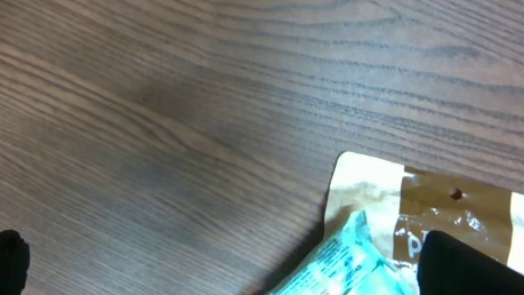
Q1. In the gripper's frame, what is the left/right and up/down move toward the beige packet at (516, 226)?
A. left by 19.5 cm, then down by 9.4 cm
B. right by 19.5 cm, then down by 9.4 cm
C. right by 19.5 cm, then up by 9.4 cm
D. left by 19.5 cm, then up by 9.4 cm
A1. B

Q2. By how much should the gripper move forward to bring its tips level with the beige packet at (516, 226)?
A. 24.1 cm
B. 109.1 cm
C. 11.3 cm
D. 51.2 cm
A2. C

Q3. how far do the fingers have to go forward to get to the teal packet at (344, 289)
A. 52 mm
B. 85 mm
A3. B

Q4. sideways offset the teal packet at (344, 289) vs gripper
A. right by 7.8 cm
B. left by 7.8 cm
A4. A

